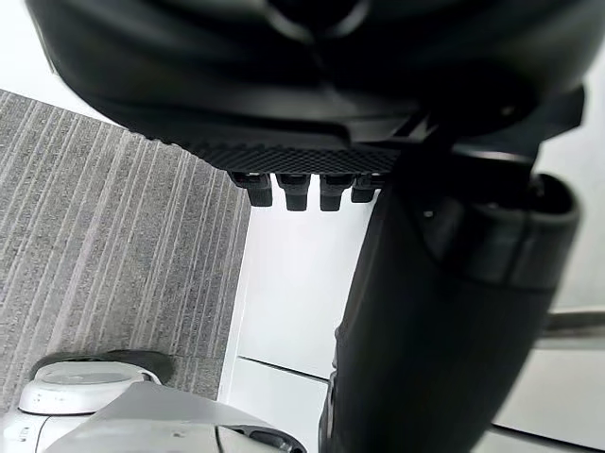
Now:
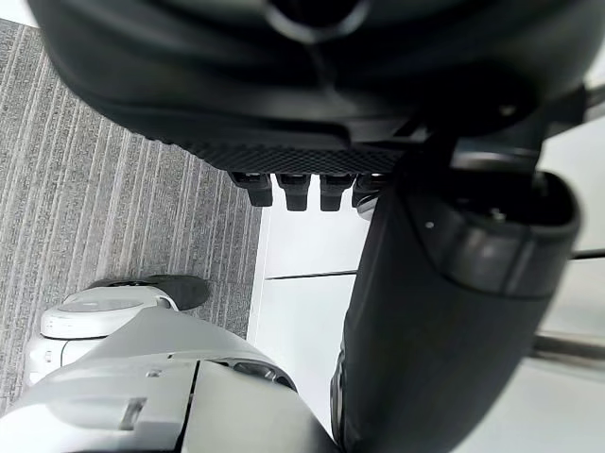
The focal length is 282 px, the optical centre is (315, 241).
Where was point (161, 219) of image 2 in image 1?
[128, 287]
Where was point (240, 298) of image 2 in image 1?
[209, 375]
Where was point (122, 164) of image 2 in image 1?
[93, 230]
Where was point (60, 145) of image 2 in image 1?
[29, 210]
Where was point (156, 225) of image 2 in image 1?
[122, 294]
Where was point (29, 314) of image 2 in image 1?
out of view
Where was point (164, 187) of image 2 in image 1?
[135, 254]
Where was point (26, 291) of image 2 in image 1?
out of view
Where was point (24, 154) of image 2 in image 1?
out of view
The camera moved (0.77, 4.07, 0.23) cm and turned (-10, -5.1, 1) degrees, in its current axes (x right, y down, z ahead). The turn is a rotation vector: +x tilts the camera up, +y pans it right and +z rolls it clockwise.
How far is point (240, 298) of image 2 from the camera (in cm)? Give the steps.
Same point in image 1: (209, 375)
Lens distortion: small
Without the rotation = (209, 375) rotated by (10, 5.1, -1) degrees = (244, 317)
Shift in y = 317 - 298 = 19 px
Pixels from centre = 317 - 241 = 76 px
Depth = (focal length · move down - pixels from centre · move ahead) / shift = (282 · 4.07 - 76 · 0.23) / 19 = (1147.74 - 17.48) / 19 = 1130.26 / 19 = 59.5 cm
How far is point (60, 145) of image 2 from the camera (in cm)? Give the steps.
Same point in image 1: (29, 210)
Lens distortion: small
Without the rotation = (29, 210) rotated by (10, 5.1, -1) degrees = (67, 168)
Shift in y = 168 - 145 = 23 px
Pixels from centre = 168 - 241 = -73 px
Depth = (focal length · move down - pixels from centre · move ahead) / shift = (282 · 4.07 - (-73) · 0.23) / 23 = (1147.74 - (-16.79)) / 23 = 1164.53 / 23 = 50.6 cm
